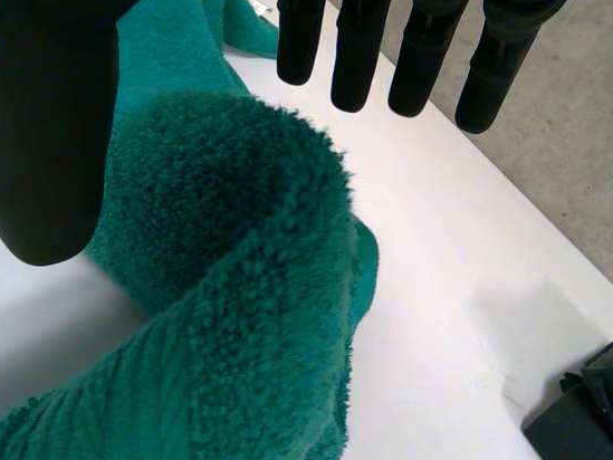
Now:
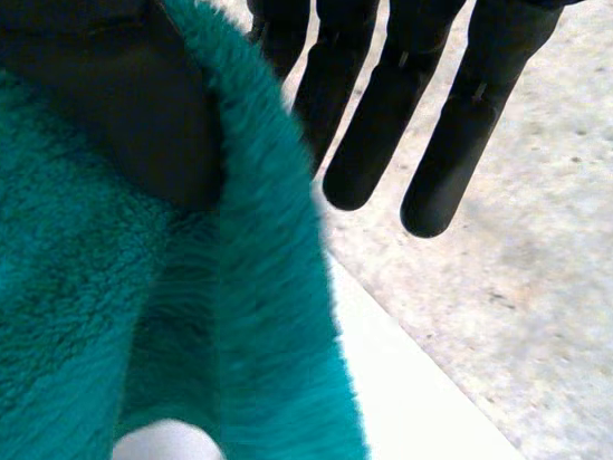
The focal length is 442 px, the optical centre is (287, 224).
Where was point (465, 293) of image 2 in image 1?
[605, 175]
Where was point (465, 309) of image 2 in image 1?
[603, 190]
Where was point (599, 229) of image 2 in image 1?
out of view
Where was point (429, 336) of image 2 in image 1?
[564, 214]
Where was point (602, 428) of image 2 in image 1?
out of view
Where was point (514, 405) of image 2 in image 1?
out of view
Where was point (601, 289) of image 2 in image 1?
out of view
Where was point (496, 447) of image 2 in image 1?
out of view
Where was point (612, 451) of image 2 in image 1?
out of view
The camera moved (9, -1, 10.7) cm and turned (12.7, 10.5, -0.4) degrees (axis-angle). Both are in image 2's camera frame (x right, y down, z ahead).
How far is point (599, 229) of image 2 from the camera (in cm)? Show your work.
In image 1: out of view, so can't triangulate
Depth ≈ 43.4 cm
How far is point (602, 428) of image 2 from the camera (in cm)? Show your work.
In image 1: out of view, so can't triangulate
Depth ≈ 44.1 cm
